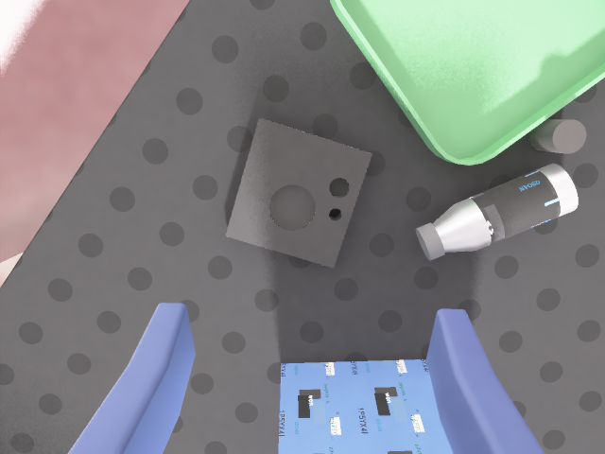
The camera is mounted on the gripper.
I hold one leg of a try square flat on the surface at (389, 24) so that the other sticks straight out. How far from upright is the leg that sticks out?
0 degrees
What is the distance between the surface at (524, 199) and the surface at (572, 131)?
6 centimeters
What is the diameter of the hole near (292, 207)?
4 centimeters
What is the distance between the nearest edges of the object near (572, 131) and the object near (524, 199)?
1 centimeter
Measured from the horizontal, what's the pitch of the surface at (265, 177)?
0 degrees
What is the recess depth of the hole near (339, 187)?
1 centimeter
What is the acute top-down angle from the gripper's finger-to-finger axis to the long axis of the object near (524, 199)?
24 degrees
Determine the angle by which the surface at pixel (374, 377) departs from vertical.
14 degrees
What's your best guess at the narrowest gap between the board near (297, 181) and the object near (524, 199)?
6 centimeters
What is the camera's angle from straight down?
12 degrees
